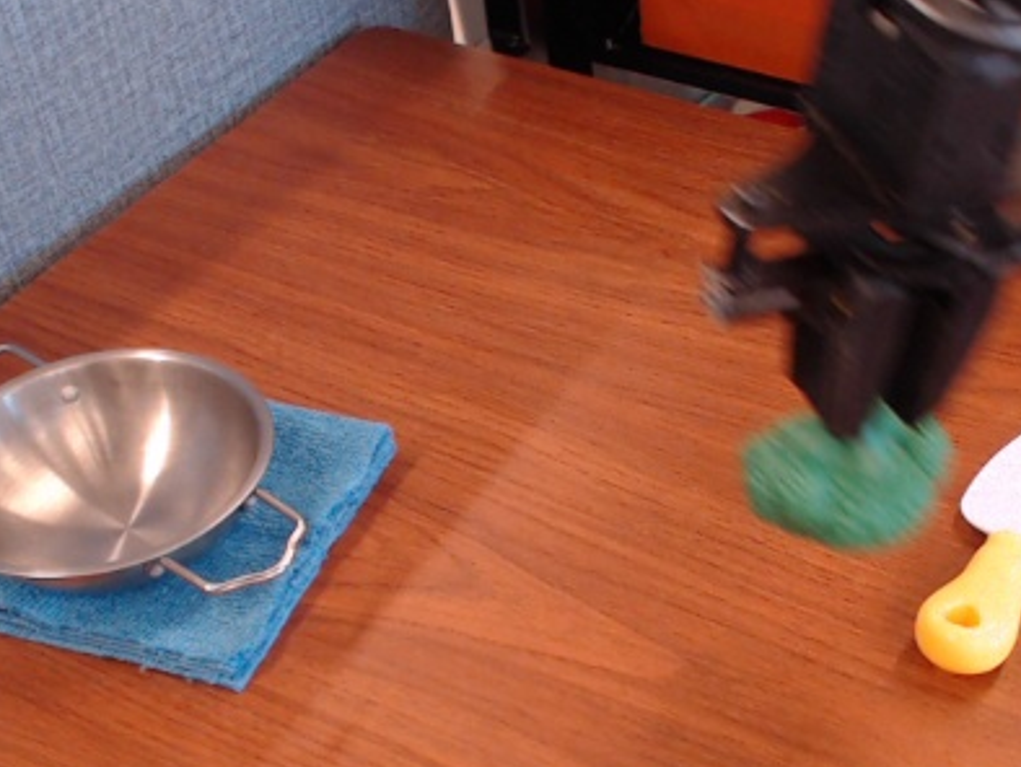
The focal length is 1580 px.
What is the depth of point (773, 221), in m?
0.325
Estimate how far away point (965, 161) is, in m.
0.331
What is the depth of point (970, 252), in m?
0.360
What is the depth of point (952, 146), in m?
0.326
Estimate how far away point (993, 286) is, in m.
0.362
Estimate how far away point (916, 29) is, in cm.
30.6
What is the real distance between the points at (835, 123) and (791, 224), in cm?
3.6
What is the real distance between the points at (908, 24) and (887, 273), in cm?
5.3
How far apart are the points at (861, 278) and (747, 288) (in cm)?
2.5
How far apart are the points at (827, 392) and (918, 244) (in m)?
0.040
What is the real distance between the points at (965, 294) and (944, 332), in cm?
1.4
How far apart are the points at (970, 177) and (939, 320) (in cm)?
4.5
